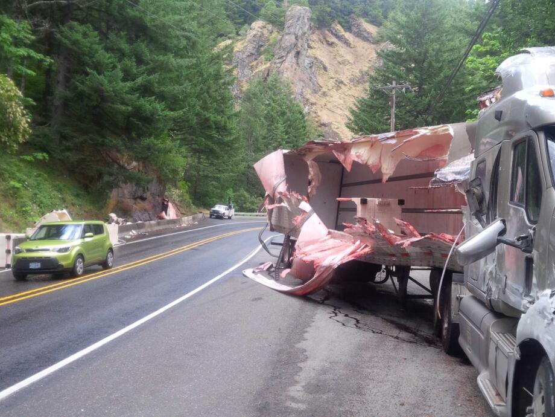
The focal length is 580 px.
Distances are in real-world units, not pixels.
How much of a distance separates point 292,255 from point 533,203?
11312 millimetres

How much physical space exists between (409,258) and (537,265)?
523 centimetres

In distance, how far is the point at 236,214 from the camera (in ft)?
236

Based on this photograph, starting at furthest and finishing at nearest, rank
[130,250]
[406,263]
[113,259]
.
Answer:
[130,250] > [113,259] > [406,263]

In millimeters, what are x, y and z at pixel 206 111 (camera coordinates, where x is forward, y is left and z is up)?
(44553, 5441, 7377)

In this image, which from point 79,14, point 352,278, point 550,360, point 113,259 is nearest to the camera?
point 550,360

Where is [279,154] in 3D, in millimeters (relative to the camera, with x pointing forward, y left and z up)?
(15367, -57, 1421)

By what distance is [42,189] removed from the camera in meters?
29.4

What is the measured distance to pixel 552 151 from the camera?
463cm

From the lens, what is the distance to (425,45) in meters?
37.1

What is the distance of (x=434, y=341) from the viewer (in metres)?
9.07

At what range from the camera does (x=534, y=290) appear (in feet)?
15.0

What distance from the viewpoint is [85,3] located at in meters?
32.9

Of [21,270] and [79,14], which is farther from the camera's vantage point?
[79,14]

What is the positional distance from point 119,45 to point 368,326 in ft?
90.6

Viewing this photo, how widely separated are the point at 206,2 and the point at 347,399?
61.6 m

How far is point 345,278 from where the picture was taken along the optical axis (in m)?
14.4

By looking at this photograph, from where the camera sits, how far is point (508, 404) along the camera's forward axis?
441 centimetres

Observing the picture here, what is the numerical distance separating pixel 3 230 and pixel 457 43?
2834 centimetres

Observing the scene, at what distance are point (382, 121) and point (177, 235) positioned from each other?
15.7 metres

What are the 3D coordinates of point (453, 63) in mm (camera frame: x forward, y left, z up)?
(36055, -10925, 8944)

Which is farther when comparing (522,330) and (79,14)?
(79,14)
